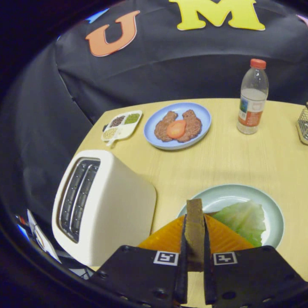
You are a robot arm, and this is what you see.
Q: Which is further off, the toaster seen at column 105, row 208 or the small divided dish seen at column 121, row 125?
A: the small divided dish
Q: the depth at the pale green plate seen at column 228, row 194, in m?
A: 0.23 meters
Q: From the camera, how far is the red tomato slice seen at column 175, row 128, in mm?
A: 383 millimeters
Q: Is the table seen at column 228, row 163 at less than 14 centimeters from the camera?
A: no
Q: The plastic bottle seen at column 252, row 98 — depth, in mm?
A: 217 millimeters
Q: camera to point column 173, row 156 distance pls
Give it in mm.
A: 360 millimeters
